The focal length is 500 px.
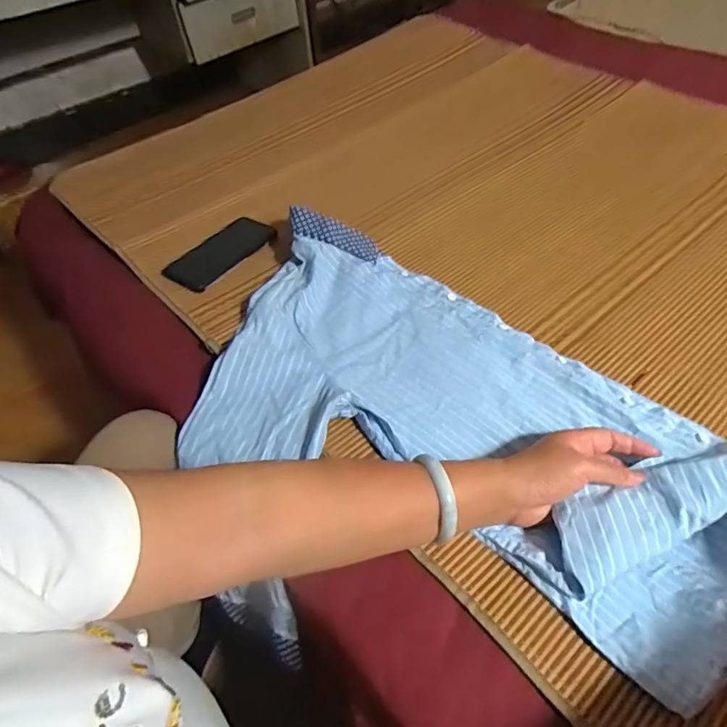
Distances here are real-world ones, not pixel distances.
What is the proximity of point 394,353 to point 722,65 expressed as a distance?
0.974 m

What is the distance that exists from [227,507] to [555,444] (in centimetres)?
28.4

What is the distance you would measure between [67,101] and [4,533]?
223.7 cm

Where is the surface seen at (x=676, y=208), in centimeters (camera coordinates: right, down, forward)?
(46.1, -22.8, 73.7)

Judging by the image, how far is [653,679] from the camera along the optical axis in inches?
14.32

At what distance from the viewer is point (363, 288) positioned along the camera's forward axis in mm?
647

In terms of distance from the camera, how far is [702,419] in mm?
527

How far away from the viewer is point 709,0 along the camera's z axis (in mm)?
1363

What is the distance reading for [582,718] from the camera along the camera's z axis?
1.176ft

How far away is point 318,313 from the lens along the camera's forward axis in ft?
2.058

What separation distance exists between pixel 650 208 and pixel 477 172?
0.267 m

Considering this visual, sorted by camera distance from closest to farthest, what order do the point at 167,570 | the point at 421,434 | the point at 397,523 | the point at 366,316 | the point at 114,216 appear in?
the point at 167,570, the point at 397,523, the point at 421,434, the point at 366,316, the point at 114,216

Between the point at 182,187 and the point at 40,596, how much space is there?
754mm

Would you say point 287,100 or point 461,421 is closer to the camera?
point 461,421

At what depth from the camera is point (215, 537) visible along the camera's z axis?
331 mm

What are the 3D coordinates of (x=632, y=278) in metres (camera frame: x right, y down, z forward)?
(0.347, -0.110, 0.646)

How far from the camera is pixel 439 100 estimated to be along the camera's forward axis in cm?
96.1

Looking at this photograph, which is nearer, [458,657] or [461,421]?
[458,657]

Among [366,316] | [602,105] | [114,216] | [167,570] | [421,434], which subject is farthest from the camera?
[602,105]

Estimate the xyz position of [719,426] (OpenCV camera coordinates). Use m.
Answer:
(0.371, 0.065, 0.522)

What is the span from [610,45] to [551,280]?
0.771 meters

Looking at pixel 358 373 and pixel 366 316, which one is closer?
pixel 358 373

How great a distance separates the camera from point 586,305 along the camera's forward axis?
0.622 m
